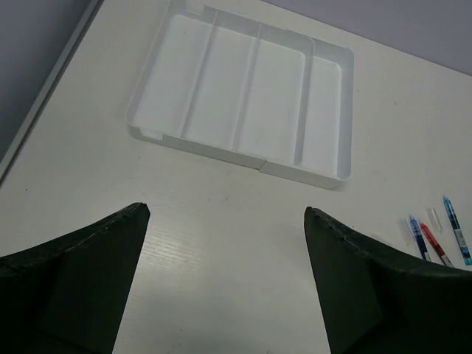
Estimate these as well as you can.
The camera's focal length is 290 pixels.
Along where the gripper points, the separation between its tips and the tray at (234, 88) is 13.7 in.
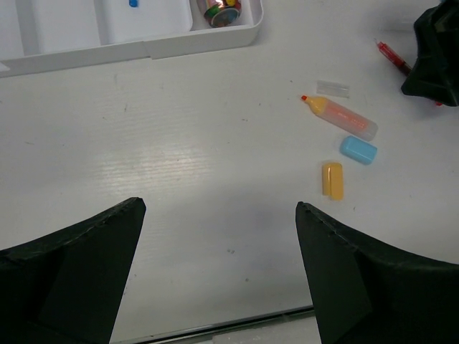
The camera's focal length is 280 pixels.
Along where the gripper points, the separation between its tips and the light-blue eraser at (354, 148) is 6.3 in.
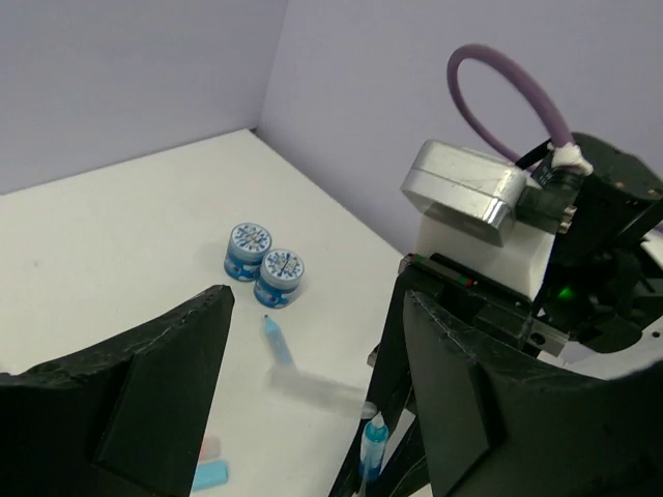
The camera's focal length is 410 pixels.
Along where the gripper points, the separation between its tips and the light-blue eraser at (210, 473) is 0.4 in.
